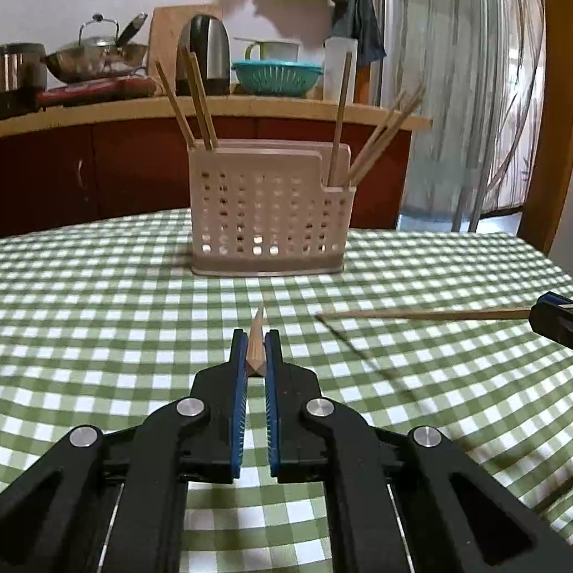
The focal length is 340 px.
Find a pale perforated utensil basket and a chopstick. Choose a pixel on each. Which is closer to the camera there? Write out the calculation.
Pale perforated utensil basket: pixel (264, 215), depth ≈ 35.9 cm
Chopstick: pixel (174, 104), depth ≈ 29.1 cm
Depths: 29.1 < 35.9
Closer to the camera: chopstick
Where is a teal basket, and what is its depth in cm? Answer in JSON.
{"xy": [292, 79], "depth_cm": 89.5}
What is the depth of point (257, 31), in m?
1.044
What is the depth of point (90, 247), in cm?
44.1
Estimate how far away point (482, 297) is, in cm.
36.0
